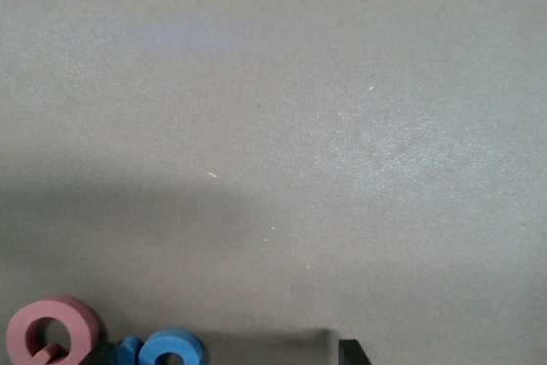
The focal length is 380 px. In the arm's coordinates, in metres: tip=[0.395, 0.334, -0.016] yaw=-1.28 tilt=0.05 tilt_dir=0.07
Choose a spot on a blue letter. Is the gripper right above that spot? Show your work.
Blue letter: at (167, 362)
Where the gripper would land: (228, 345)
Offset right in the image ≈ -0.024 m
Offset up in the image ≈ -0.001 m
Image right, in the arm's axes = (cos(yaw), sin(yaw)) = (cos(-1.28), sin(-1.28)) = (0.287, -0.958)
Image up, in the arm's axes = (-sin(yaw), cos(yaw)) = (0.958, 0.287)
Move = offset right * image right + offset up * image up = -0.024 * (0.287, -0.958) + (-0.001) * (0.958, 0.287) = (-0.008, 0.023) m
Goal = tip + move = (0.395, 0.334) + (-0.008, 0.023) = (0.387, 0.357) m
Length of the move = sqrt((-0.008)^2 + 0.023^2) = 0.024 m
Lined up (within 0.02 m)? 0.024 >= 0.02, so no
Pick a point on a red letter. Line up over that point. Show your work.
Red letter: at (53, 338)
Where the gripper would land: (228, 345)
Offset right in the image ≈ -0.071 m
Offset up in the image ≈ 0.009 m
Image right, in the arm's axes = (cos(yaw), sin(yaw)) = (cos(-1.28), sin(-1.28)) = (0.287, -0.958)
Image up, in the arm's axes = (-sin(yaw), cos(yaw)) = (0.958, 0.287)
Move = offset right * image right + offset up * image up = -0.071 * (0.287, -0.958) + 0.009 * (0.958, 0.287) = (-0.012, 0.071) m
Goal = tip + move = (0.395, 0.334) + (-0.012, 0.071) = (0.383, 0.405) m
Length of the move = sqrt((-0.012)^2 + 0.071^2) = 0.072 m
Lined up before the move (within 0.02 m)? 0.072 >= 0.02, so no
